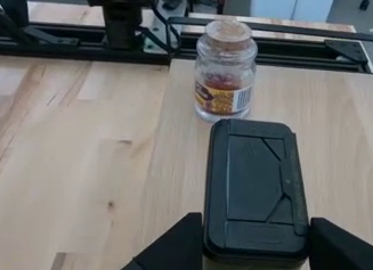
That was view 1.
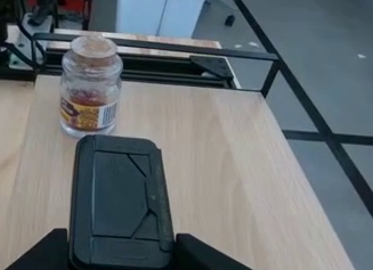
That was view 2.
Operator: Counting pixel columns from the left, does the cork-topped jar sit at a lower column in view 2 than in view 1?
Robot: Yes
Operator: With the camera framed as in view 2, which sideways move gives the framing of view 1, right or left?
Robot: Left
